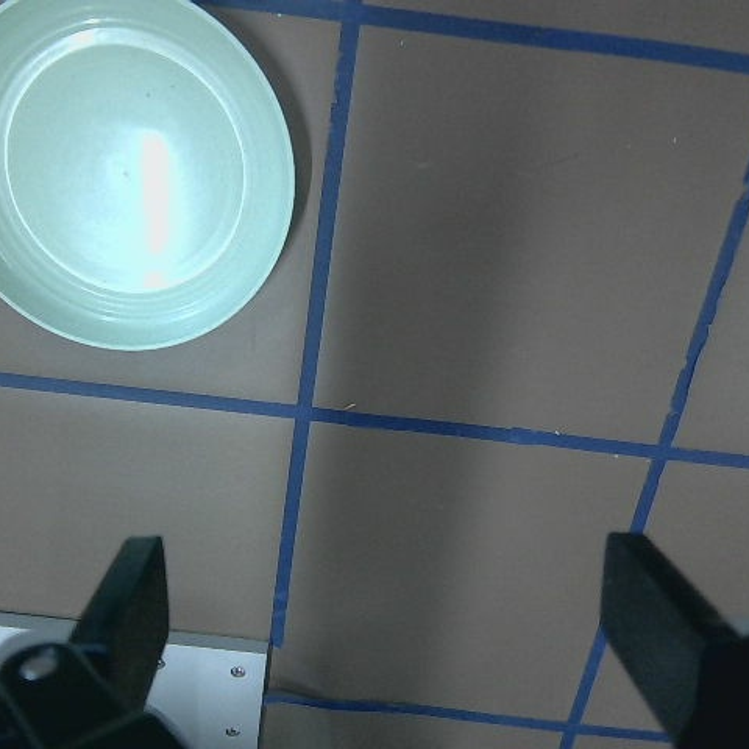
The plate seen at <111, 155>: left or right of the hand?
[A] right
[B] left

[B]

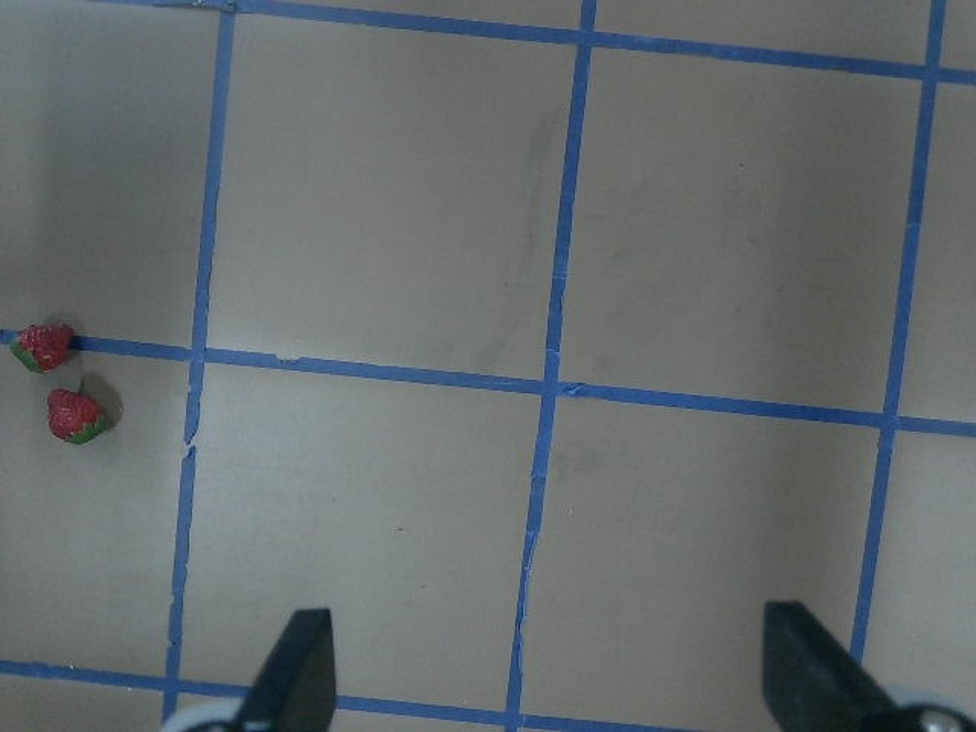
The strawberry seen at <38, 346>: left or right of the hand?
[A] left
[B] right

[A]

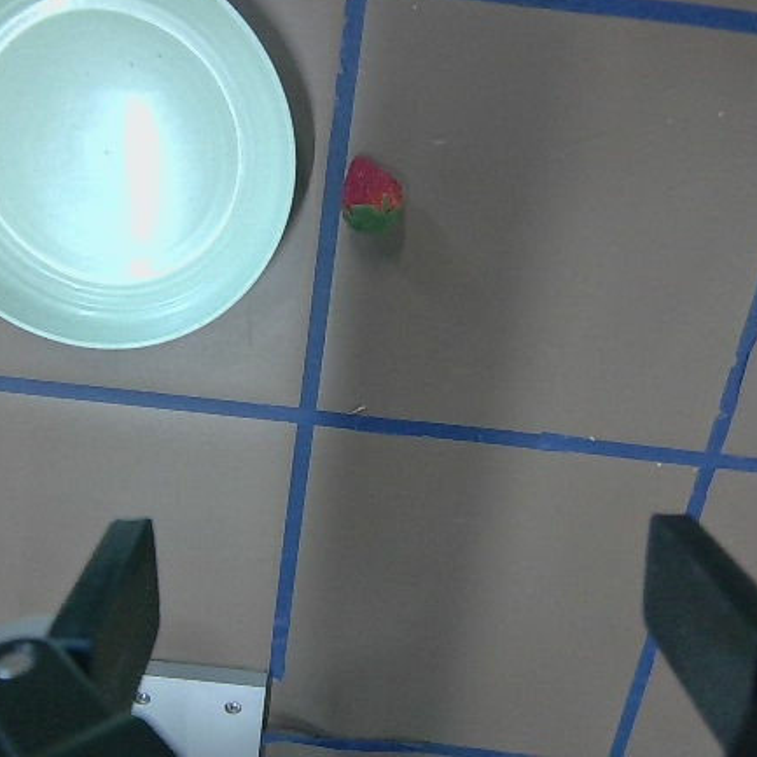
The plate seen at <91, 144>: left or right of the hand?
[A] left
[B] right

[A]

